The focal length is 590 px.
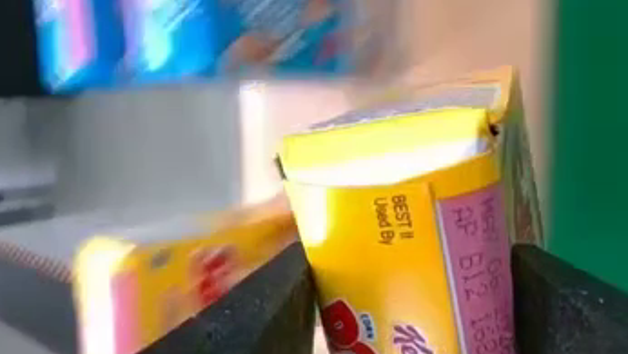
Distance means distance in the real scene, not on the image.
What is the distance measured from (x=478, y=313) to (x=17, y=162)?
3193 millimetres

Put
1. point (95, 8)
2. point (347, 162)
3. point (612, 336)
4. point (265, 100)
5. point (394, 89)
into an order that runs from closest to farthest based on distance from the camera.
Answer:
point (612, 336) → point (347, 162) → point (95, 8) → point (394, 89) → point (265, 100)

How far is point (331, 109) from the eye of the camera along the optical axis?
32.4cm

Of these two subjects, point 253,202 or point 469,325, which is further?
point 253,202

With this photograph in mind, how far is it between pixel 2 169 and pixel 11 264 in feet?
1.568

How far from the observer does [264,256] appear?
0.996 feet

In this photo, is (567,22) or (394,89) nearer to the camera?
(394,89)

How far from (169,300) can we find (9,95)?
2.328 meters

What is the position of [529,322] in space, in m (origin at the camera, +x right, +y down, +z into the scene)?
(0.035, 0.024, 0.093)

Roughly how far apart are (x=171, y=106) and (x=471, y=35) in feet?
6.281

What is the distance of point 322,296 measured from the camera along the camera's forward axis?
9.4 cm

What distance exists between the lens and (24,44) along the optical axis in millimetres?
2317

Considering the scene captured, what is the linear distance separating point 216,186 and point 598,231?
5.533 ft

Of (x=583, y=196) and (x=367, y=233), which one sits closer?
(x=367, y=233)

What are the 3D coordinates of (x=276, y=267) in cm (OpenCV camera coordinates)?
(-0.6, 1.4, 9.4)

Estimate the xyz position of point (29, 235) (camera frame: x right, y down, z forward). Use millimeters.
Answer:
(-1359, 278, 2943)

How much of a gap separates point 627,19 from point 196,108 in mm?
1754

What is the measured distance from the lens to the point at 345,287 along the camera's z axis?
0.091m

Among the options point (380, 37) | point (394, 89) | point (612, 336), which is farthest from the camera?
point (394, 89)

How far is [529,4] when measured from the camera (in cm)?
24.1

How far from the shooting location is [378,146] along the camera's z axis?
87 mm

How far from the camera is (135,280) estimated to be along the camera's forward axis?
25.1cm

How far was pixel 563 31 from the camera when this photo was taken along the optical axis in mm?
372
